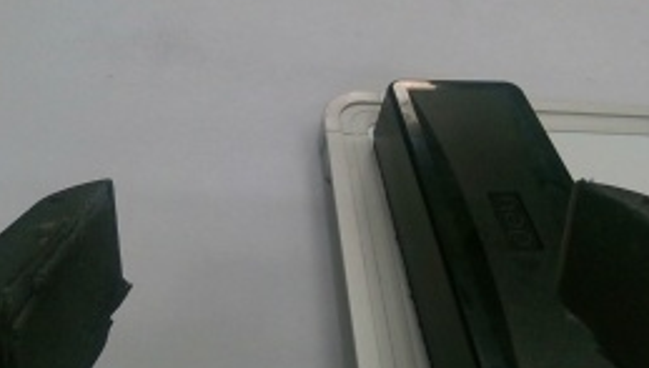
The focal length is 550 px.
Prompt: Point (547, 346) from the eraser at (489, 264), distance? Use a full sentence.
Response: The distance of point (547, 346) from the eraser at (489, 264) is about 2.4 cm.

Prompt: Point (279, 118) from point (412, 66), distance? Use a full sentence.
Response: The distance of point (279, 118) from point (412, 66) is about 7.9 cm.

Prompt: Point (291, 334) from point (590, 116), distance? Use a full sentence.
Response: The distance of point (291, 334) from point (590, 116) is about 16.2 cm.

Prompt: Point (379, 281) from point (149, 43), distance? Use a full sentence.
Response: The distance of point (379, 281) from point (149, 43) is about 15.9 cm.

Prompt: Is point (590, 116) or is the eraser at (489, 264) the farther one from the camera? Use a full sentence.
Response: Of point (590, 116) and the eraser at (489, 264), the one sitting further away is point (590, 116).

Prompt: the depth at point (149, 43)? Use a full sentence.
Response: The distance from the camera to point (149, 43) is 24.9 cm.

